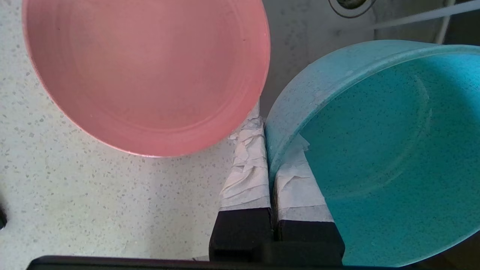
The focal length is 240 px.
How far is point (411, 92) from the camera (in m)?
0.148
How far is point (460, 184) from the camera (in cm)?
14.7
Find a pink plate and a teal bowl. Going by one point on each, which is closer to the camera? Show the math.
Pink plate: at (146, 75), depth ≈ 23.8 cm
Teal bowl: at (375, 150), depth ≈ 17.0 cm
Compare the depths: 17.0 < 23.8
Closer: teal bowl
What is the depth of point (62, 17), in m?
0.201
